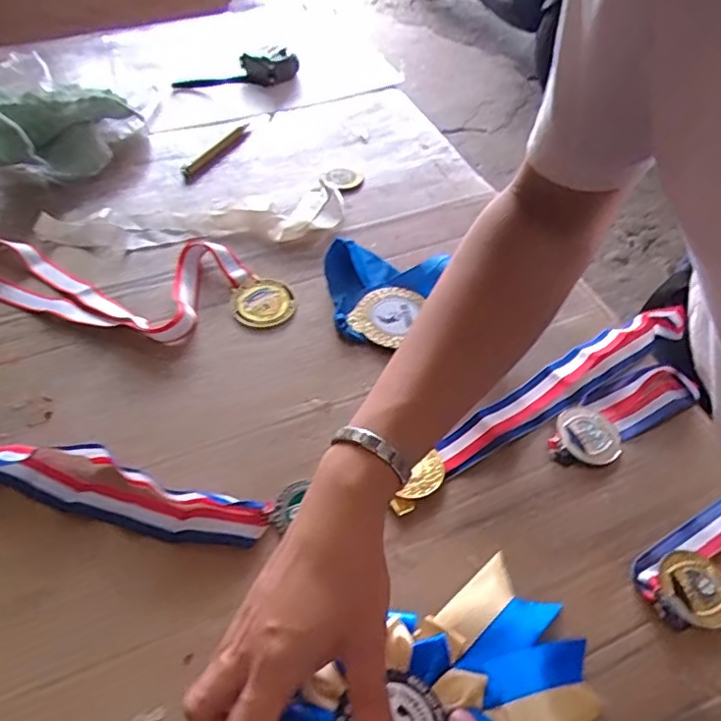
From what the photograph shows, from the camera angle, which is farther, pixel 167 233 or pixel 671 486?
pixel 167 233

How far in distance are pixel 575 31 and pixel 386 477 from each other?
0.835 feet

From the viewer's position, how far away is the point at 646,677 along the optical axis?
1.156 feet

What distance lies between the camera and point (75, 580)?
1.228 feet

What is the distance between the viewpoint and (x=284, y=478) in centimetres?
42.7

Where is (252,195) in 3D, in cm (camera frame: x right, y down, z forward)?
(-11.5, -17.6, 62.1)

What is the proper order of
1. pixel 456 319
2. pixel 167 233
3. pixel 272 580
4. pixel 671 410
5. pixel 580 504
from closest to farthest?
pixel 272 580 < pixel 456 319 < pixel 580 504 < pixel 671 410 < pixel 167 233

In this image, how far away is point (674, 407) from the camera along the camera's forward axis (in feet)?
1.54

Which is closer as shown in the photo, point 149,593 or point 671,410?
point 149,593

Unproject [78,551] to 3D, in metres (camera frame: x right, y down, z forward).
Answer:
(-0.188, 0.127, 0.386)

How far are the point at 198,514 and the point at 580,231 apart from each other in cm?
31.7

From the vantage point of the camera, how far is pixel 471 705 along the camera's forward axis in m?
0.32

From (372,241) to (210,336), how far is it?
0.641 ft

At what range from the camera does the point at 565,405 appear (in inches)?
18.57

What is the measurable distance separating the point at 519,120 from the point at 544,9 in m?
0.38

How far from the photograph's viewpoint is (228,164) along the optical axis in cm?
67.5

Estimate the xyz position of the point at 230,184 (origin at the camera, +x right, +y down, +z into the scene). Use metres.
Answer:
(-0.145, -0.197, 0.648)

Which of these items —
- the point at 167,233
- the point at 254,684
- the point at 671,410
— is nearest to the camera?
the point at 254,684

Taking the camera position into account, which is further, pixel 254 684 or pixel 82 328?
pixel 82 328

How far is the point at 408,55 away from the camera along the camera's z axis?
8.219ft

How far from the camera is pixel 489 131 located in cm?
220.9

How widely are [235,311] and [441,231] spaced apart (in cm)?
23.4

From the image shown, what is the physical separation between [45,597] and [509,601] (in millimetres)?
294
